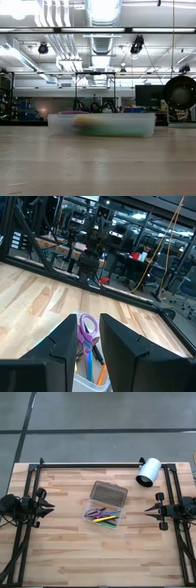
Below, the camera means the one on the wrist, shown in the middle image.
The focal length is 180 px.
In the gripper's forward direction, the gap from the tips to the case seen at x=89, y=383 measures 10.0 centimetres.
